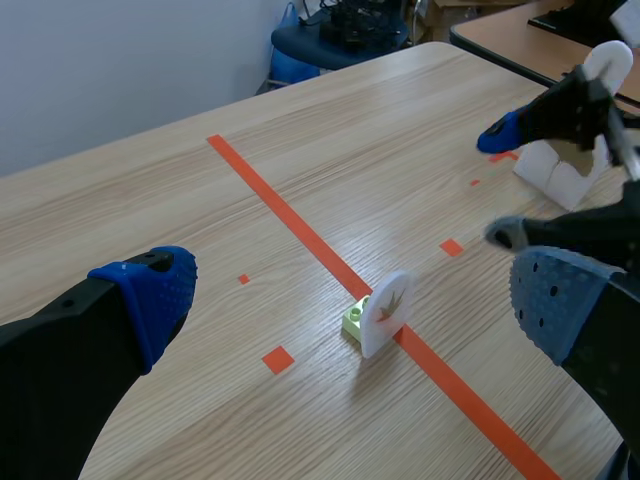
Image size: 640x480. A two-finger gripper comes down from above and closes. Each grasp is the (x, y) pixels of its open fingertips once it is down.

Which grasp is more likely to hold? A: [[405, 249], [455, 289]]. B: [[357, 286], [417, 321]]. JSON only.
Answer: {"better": "B", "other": "misses"}

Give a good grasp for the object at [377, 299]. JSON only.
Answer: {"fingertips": [[348, 335], [421, 281]]}

